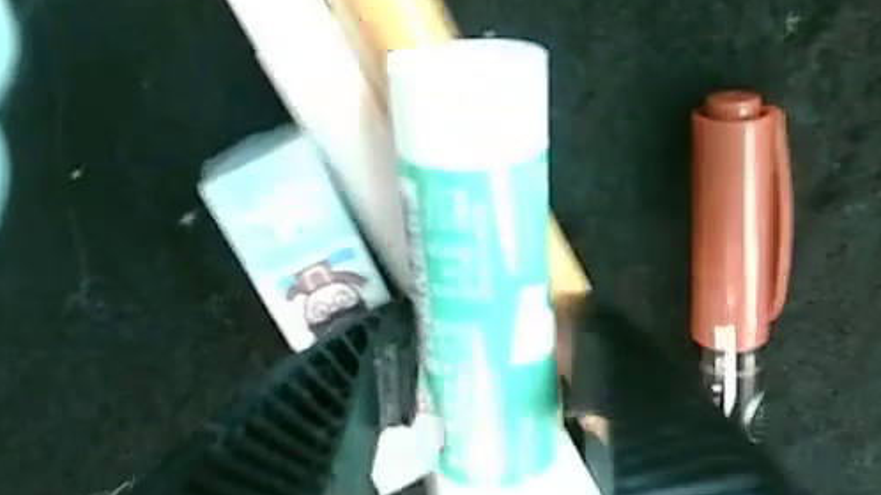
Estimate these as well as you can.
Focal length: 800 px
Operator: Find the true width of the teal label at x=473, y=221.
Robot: about 2.0 cm
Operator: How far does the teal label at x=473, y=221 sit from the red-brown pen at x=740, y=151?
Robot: about 4.5 cm
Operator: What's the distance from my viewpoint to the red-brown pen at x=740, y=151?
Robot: about 12.4 cm
